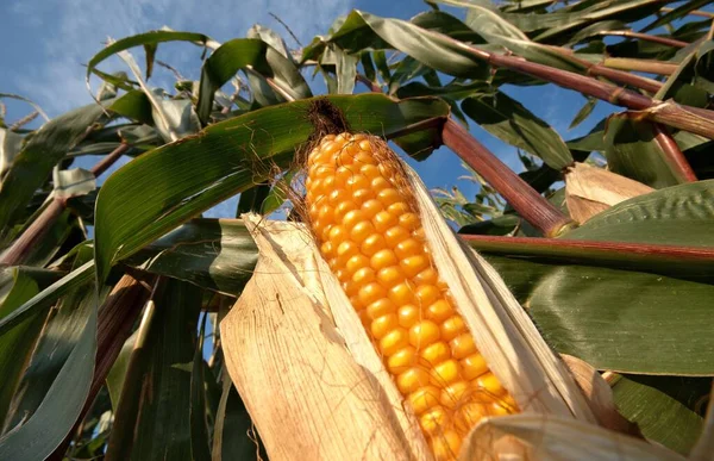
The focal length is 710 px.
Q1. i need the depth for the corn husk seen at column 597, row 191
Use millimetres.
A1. 641

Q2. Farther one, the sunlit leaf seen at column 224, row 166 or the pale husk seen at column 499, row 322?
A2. sunlit leaf

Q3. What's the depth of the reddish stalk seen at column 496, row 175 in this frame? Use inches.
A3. 24.4

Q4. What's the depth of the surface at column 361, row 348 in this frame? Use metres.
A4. 0.396

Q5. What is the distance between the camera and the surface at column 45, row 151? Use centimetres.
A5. 71.8

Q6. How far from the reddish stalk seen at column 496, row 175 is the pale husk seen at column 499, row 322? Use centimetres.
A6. 26.1

